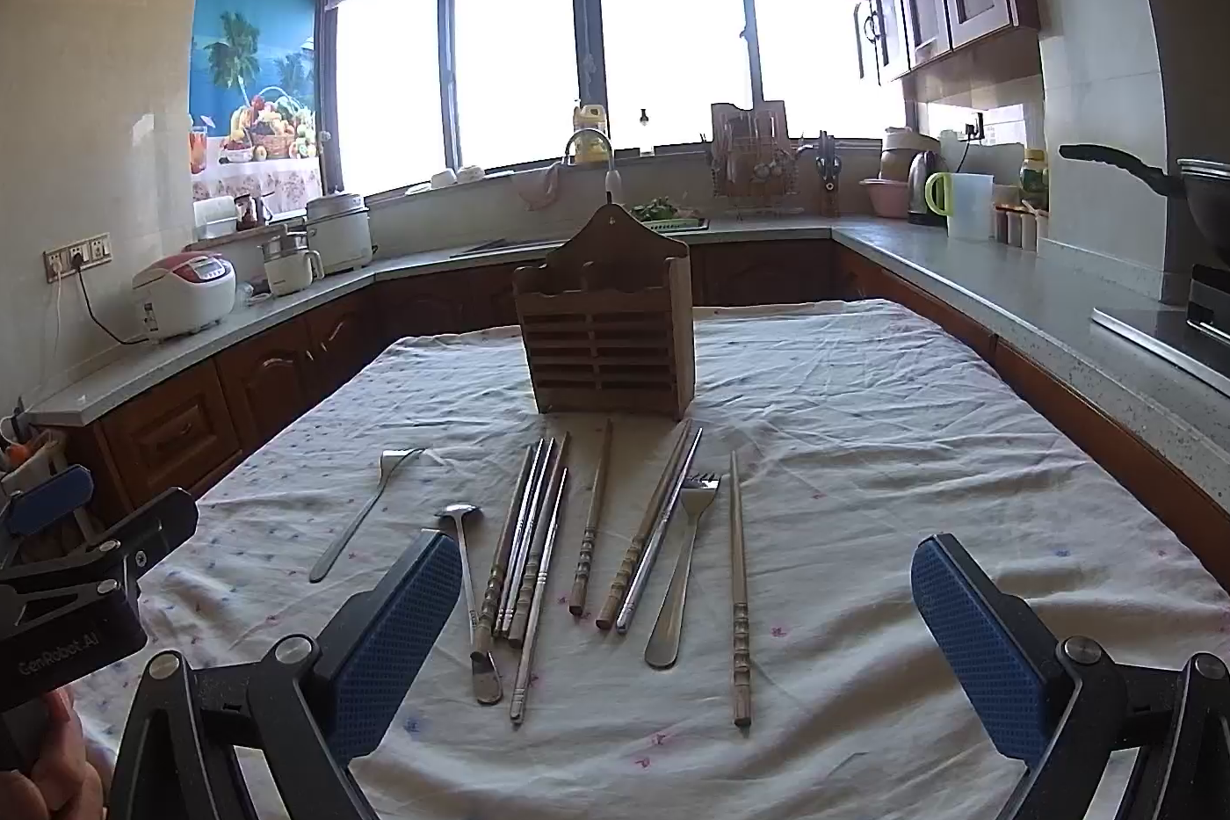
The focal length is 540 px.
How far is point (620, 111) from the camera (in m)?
2.008
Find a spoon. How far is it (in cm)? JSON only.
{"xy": [484, 669], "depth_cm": 21.7}
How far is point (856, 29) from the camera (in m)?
1.653
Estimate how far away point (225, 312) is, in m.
1.084
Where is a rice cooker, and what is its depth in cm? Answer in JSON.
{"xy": [337, 221], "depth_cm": 166.1}
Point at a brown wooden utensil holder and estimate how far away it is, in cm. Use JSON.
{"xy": [606, 308], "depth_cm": 45.0}
